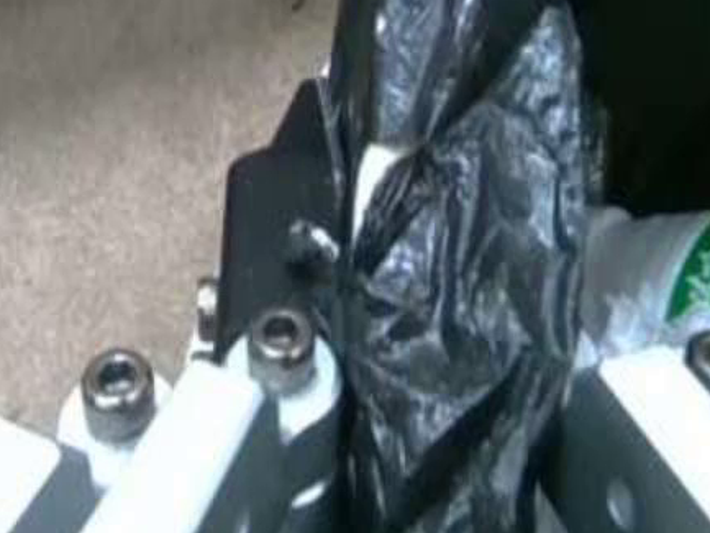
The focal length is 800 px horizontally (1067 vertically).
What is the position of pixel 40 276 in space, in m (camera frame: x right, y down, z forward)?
(-0.162, 0.004, 0.388)

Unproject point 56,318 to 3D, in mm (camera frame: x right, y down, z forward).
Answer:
(-150, 20, 381)

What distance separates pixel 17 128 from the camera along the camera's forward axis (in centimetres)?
41.8

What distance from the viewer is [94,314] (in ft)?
1.26

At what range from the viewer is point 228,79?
0.44 meters

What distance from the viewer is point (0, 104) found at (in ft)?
1.39

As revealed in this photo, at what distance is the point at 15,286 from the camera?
15.17 inches

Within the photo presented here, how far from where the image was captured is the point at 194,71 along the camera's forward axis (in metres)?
0.44

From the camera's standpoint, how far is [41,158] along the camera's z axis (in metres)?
0.41

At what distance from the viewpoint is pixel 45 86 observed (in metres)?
0.43

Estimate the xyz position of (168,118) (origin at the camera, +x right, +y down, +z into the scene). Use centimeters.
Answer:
(-10.5, -6.2, 42.6)

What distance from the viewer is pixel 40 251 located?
1.288 feet
